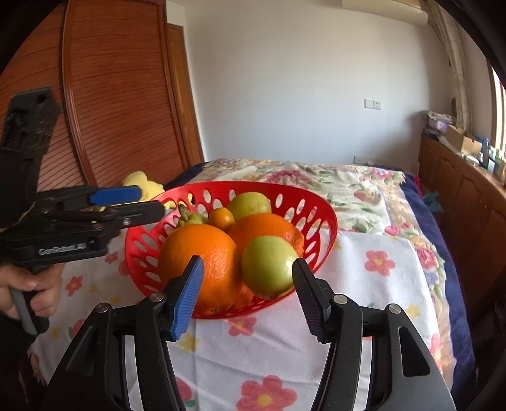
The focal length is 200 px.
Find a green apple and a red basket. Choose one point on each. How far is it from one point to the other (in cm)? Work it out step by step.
Green apple: at (268, 257), depth ≈ 14.4 cm
Red basket: at (303, 207), depth ≈ 25.4 cm
Difference in the image plane ≈ 7.0 cm
Depth difference = 25.4 − 14.4 = 11.0 cm
Straight-line distance = √(difference in the image plane² + depth difference²) = √(7.0² + 11.0²) = 13.0 cm
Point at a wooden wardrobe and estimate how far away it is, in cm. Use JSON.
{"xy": [138, 116], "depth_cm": 85.6}
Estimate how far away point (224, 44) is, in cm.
150.5
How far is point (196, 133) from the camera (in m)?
2.184
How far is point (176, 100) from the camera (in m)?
1.087
